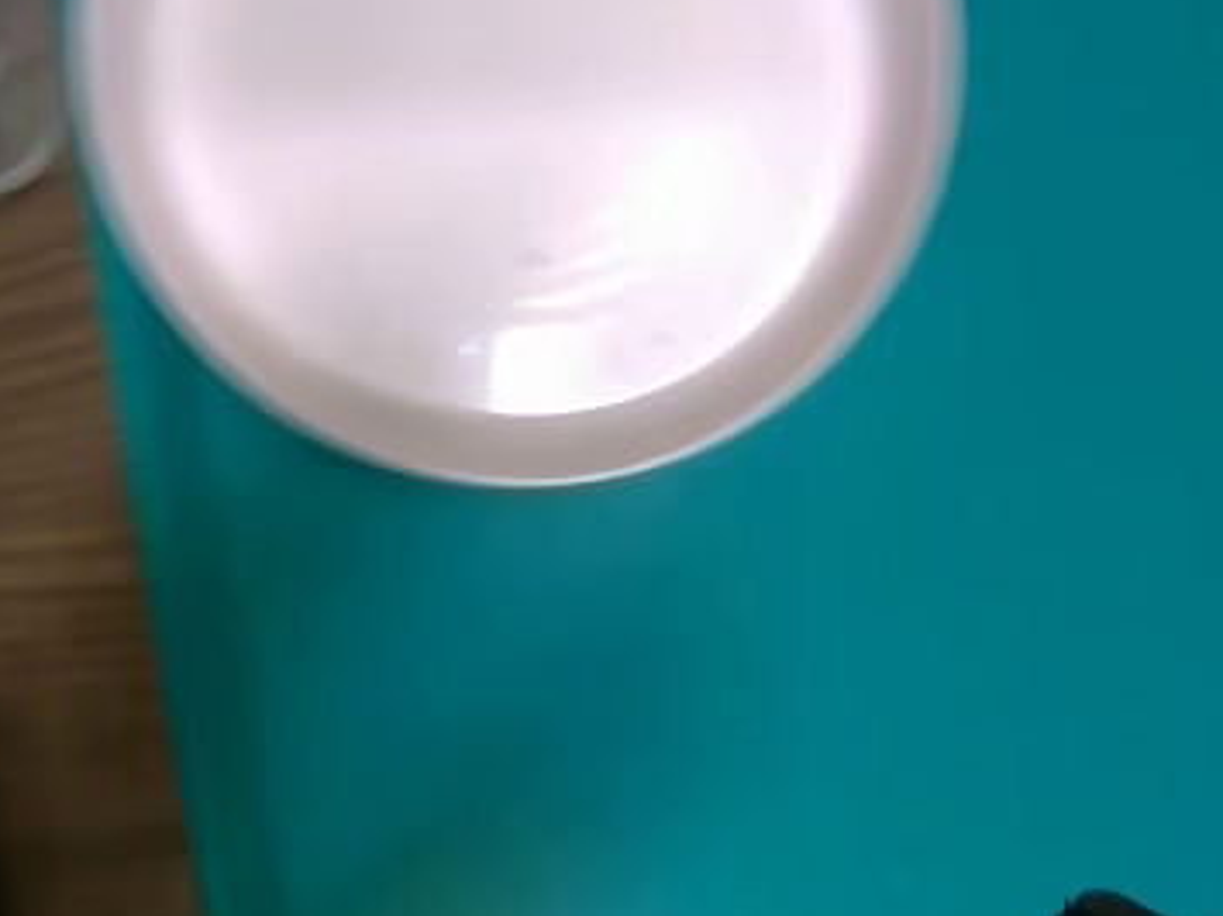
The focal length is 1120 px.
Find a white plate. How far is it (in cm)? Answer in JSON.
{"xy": [525, 156], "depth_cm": 25.7}
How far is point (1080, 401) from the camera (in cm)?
27.6
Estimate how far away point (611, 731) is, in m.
0.27
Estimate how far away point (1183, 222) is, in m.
0.27
